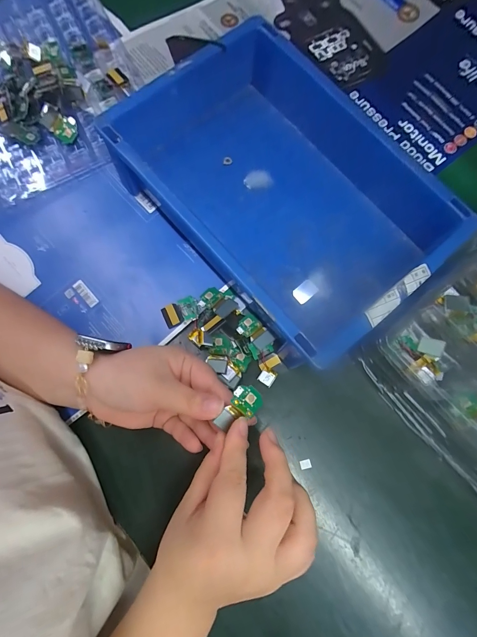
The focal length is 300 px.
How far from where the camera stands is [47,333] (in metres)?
0.249

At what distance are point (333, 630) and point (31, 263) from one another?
46.7 centimetres

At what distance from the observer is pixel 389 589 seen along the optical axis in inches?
9.84

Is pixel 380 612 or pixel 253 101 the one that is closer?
pixel 380 612

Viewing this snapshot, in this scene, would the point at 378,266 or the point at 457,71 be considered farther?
the point at 457,71

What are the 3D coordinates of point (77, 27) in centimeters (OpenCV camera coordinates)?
(-19.5, -34.1, 39.7)

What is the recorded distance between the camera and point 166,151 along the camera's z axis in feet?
1.171

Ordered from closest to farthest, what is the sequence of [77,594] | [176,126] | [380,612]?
[77,594], [380,612], [176,126]

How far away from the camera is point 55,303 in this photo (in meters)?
0.314

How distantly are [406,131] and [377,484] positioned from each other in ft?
1.344

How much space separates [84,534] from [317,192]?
0.386 metres

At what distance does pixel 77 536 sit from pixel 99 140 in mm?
390

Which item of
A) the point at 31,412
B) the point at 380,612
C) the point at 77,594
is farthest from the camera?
the point at 380,612

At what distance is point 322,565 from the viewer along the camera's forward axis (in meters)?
0.252

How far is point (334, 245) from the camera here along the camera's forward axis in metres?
0.338

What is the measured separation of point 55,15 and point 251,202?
0.331 meters

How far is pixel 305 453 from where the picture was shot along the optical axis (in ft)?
0.926

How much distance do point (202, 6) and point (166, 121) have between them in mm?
251

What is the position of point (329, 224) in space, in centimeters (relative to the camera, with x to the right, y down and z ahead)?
(9.7, -9.7, 34.7)

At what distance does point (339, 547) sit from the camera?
10.05 inches

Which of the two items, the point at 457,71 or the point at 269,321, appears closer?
the point at 269,321

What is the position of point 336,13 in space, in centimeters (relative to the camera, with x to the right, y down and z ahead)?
(12.6, -39.5, 46.0)

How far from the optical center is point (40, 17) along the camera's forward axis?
15.50 inches
